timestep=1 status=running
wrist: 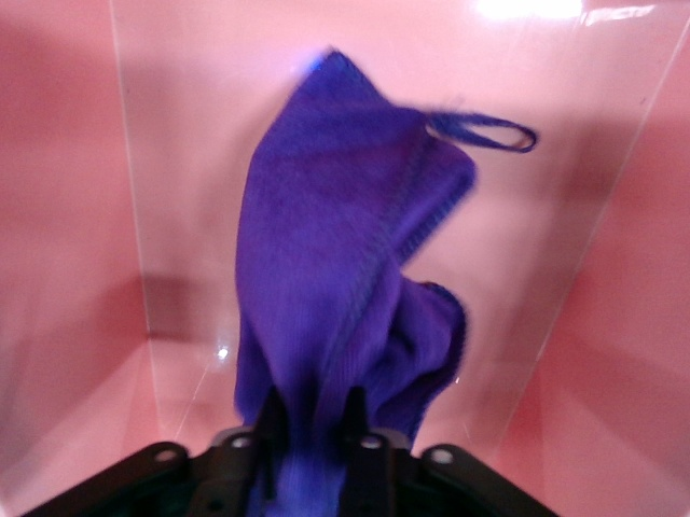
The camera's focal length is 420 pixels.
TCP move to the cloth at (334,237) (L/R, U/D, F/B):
Right by 1 cm / up by 7 cm / back by 1 cm
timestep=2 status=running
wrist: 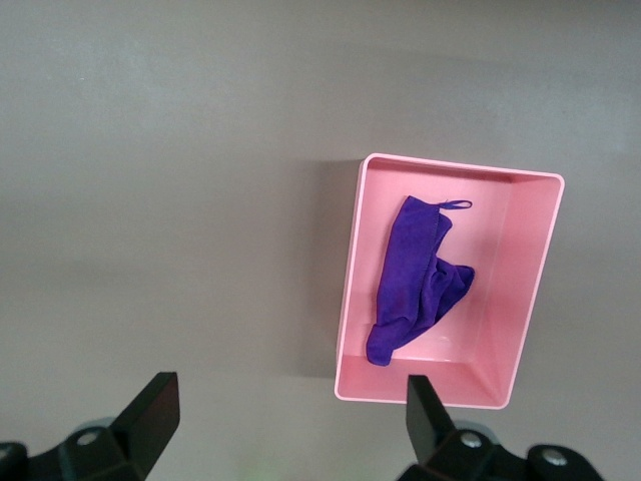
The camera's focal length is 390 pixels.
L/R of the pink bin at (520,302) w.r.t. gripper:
Right
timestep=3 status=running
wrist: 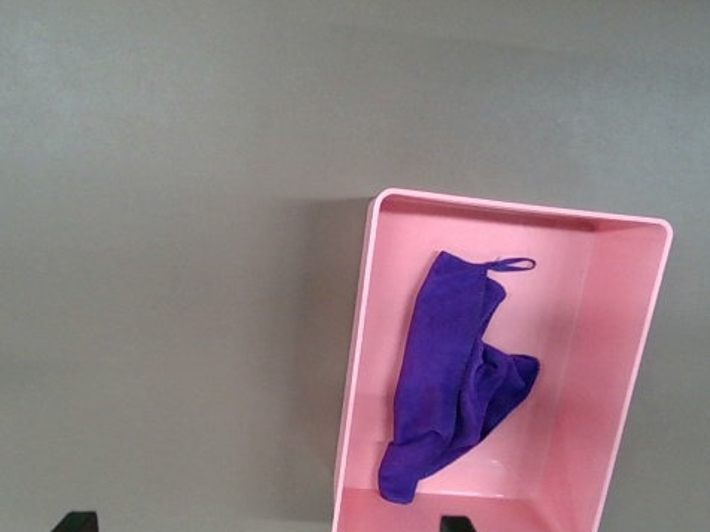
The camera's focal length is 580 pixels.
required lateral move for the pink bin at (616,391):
Right
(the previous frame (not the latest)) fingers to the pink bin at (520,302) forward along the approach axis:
34 cm
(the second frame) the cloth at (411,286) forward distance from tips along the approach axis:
40 cm
